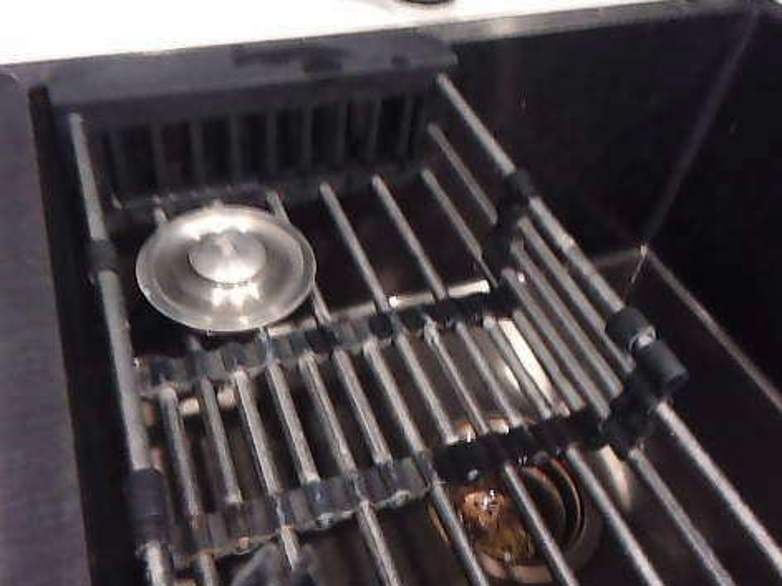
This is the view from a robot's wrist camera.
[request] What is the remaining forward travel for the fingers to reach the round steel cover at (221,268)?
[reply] 0.253 m
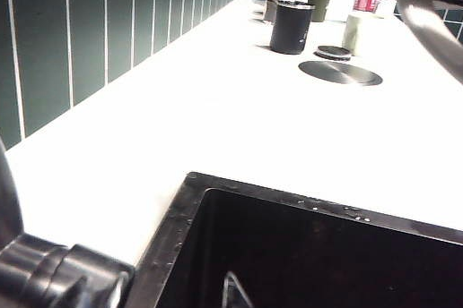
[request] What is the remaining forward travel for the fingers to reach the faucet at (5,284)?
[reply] 0.053 m
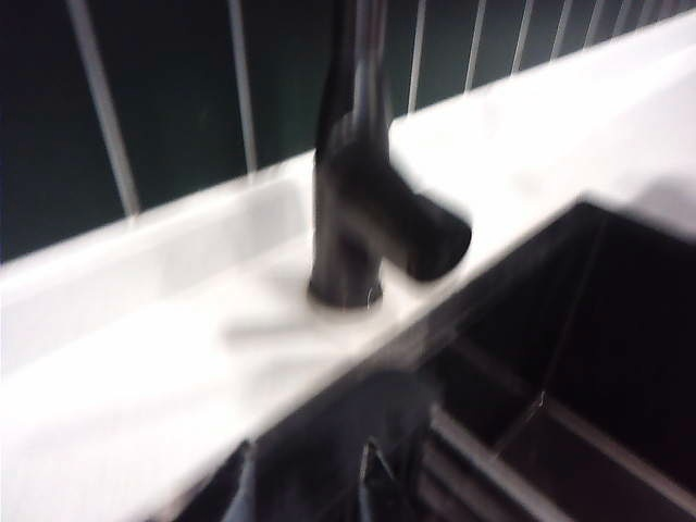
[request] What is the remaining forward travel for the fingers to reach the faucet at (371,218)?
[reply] 0.156 m
